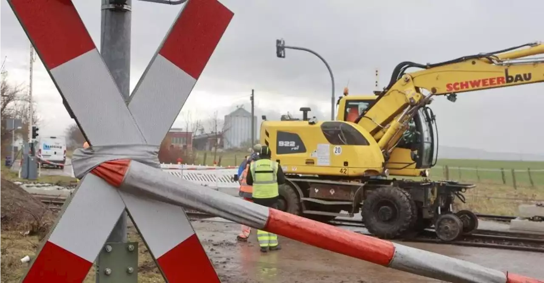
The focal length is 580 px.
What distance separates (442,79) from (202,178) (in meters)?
12.9

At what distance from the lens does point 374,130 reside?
1330cm

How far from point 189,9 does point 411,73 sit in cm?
1130

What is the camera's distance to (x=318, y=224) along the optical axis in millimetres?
2129

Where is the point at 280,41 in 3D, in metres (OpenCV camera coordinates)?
(0.33, -3.96, 23.22)

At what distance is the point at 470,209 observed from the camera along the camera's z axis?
1911 centimetres

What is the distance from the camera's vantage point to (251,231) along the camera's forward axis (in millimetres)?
12602

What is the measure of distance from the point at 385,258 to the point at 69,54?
130cm

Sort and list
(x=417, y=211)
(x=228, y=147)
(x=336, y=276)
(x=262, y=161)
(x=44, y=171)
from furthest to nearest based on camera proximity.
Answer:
(x=228, y=147) → (x=44, y=171) → (x=417, y=211) → (x=262, y=161) → (x=336, y=276)

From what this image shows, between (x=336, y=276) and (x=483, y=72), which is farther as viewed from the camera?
(x=483, y=72)

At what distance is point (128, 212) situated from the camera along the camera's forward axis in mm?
1971

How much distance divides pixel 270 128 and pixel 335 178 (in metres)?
1.95

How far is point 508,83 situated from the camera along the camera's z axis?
11.8m

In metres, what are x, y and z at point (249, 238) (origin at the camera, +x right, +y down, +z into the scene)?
(-0.45, 1.97, 11.84)

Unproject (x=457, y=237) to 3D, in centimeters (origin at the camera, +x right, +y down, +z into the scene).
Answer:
(380, 198, 1201)

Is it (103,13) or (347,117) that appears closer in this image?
(103,13)

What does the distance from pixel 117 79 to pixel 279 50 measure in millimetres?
21341

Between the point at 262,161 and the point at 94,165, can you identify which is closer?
the point at 94,165

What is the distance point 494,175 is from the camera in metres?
41.1

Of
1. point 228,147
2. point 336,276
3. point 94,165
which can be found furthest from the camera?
point 228,147

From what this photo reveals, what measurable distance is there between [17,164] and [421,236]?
36.8 m

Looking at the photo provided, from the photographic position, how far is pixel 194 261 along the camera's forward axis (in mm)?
2004

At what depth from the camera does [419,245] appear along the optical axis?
38.8ft
